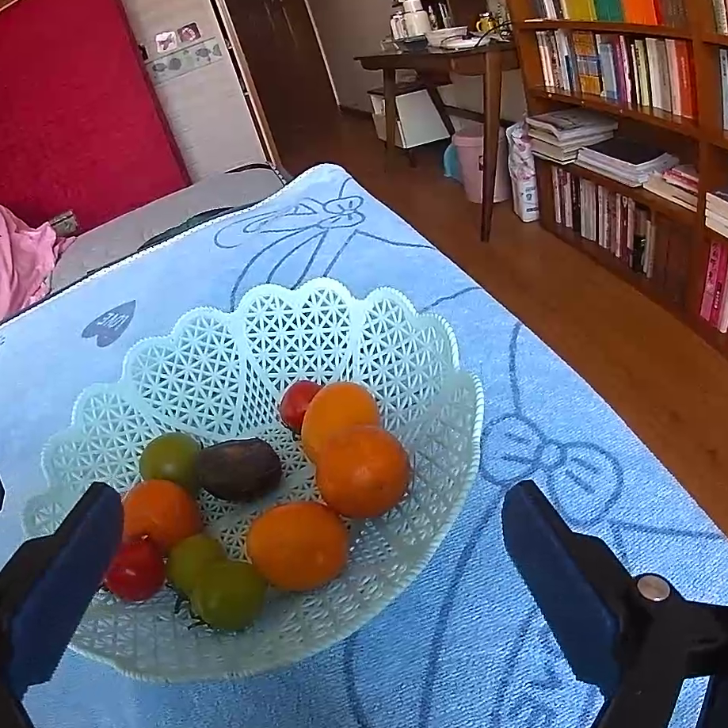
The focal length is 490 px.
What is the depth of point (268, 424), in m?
0.276
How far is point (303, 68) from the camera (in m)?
4.785
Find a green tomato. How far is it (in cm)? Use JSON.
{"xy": [227, 596], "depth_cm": 16.6}
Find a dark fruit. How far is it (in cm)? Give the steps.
Location: (236, 471)
Edges: (197, 476), (281, 466)
Apparent span = sqrt((281 - 197)^2 + (476 - 466)^2) = 85 px
Actual span: about 4.1 cm
Distance = focal length * actual span / apparent span = 490 * 4.1 / 85 = 23.6 cm
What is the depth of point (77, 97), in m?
2.524
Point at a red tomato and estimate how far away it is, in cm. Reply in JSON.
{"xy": [135, 575], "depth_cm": 18.1}
